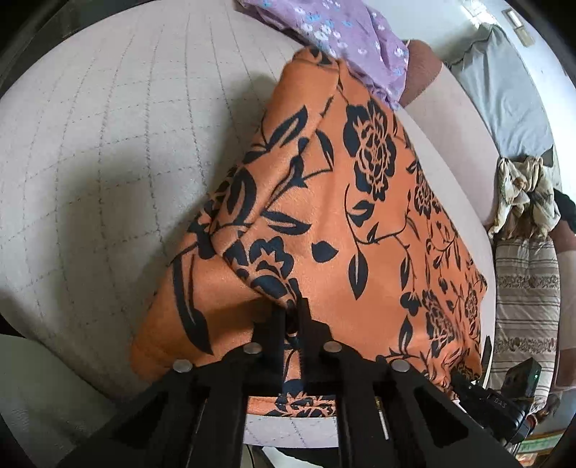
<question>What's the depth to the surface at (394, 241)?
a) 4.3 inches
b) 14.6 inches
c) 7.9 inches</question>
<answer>c</answer>
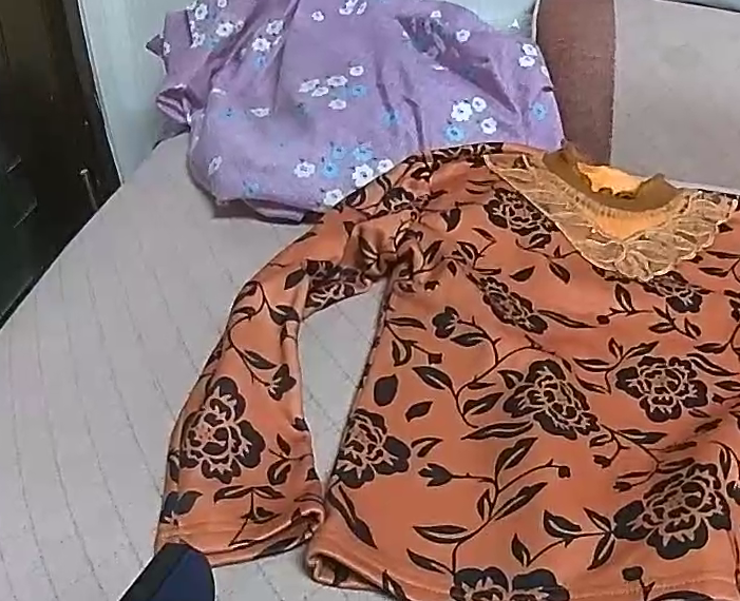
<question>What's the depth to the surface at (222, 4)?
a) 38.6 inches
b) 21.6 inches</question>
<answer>a</answer>
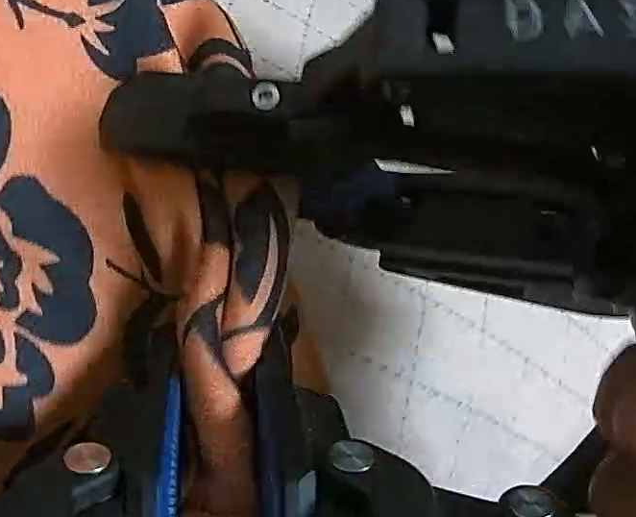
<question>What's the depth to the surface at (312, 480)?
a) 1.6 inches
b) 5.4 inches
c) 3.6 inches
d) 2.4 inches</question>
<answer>c</answer>
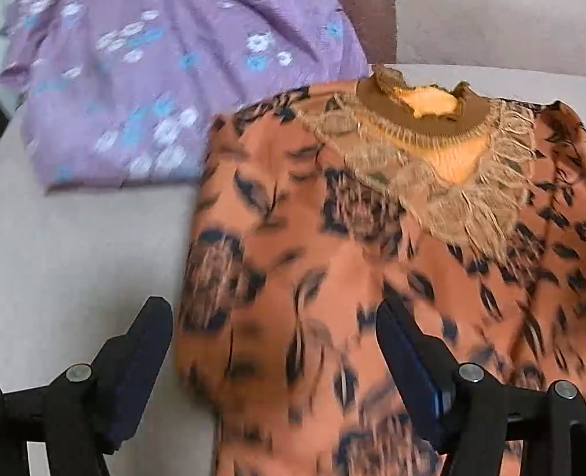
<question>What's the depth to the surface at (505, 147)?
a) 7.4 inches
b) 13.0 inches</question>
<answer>b</answer>
